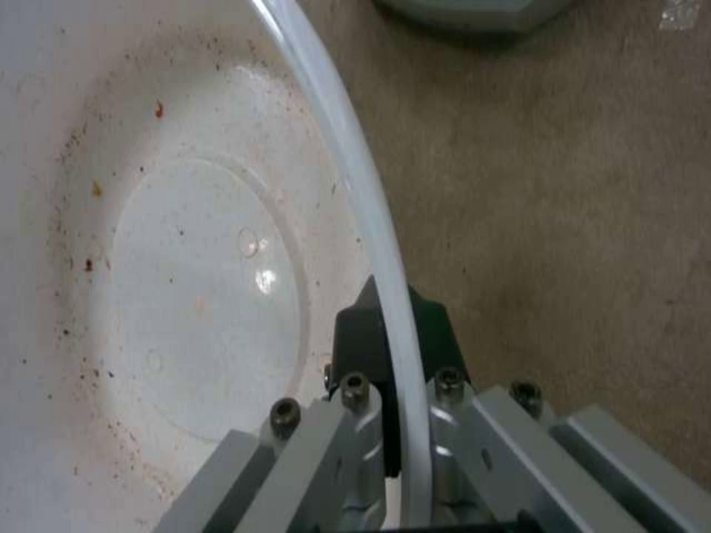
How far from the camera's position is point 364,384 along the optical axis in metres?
0.09

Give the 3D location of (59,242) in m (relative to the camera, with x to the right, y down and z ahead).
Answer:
(-0.147, -0.009, 0.176)

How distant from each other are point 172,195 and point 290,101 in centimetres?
6.8

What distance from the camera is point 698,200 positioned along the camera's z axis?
0.53 m

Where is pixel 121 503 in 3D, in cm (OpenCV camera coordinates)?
(-11.8, 9.0, 18.0)

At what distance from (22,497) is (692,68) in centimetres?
80.9

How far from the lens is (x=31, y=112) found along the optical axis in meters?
0.15

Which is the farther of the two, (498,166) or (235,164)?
(498,166)

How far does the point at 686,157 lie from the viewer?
0.53 metres

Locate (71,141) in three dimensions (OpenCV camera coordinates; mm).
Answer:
(-133, -44, 166)

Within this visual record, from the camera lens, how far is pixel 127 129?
167 millimetres

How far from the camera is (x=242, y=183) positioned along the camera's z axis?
0.16 metres

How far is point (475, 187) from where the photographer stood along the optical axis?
64.5cm

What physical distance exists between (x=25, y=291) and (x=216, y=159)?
10.9 cm

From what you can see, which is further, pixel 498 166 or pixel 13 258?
pixel 498 166

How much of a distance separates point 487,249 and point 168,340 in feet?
1.89

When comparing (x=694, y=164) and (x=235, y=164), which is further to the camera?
(x=694, y=164)

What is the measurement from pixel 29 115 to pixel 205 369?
113 mm

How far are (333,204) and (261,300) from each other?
47mm

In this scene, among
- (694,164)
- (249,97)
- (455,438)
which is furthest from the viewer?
(694,164)

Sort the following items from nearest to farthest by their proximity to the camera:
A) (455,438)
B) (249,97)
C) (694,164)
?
(455,438) → (249,97) → (694,164)

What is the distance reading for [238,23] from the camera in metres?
0.14

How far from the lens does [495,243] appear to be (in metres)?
0.64
